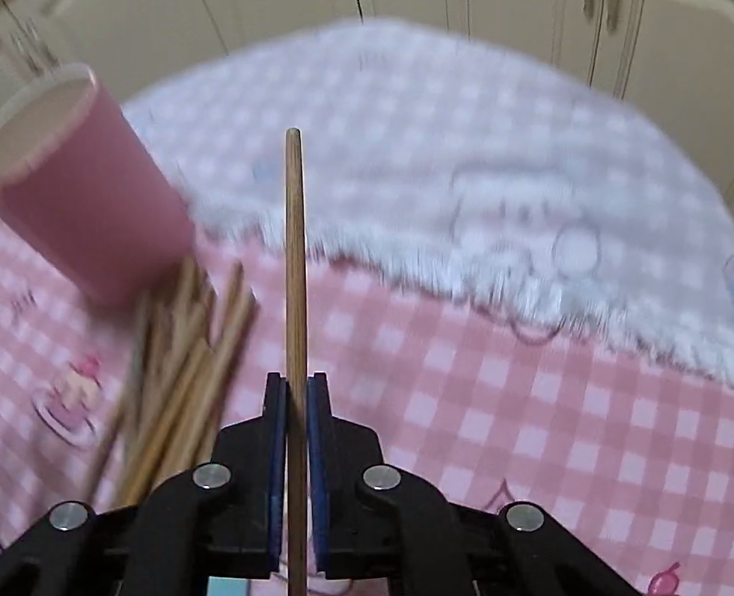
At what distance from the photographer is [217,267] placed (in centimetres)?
23.7

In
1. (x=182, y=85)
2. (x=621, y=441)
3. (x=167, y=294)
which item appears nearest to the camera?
(x=621, y=441)

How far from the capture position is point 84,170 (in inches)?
6.32

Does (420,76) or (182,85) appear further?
(182,85)

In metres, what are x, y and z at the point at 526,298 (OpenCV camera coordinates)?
(0.071, 0.001, 0.197)

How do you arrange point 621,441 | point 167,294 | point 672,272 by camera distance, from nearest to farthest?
1. point 621,441
2. point 672,272
3. point 167,294

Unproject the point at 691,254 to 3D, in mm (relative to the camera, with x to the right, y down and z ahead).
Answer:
(170, -19, 196)

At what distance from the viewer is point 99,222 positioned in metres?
0.181

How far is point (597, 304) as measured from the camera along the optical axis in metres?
0.191

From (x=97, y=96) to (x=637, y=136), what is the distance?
0.291m

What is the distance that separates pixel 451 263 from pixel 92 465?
0.663 feet

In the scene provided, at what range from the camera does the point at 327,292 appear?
220 mm

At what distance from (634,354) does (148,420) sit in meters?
0.224

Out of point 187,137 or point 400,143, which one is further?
point 187,137

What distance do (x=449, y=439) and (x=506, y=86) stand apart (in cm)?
21.5

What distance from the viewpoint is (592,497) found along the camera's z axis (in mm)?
159

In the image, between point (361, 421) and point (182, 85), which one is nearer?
point (361, 421)

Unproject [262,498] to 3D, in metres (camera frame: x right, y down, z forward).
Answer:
(-0.018, 0.037, 0.078)

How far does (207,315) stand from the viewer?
221mm

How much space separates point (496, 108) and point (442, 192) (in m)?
0.076

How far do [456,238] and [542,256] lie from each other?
43 millimetres

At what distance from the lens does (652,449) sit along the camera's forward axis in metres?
0.162

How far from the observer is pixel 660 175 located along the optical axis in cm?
22.0
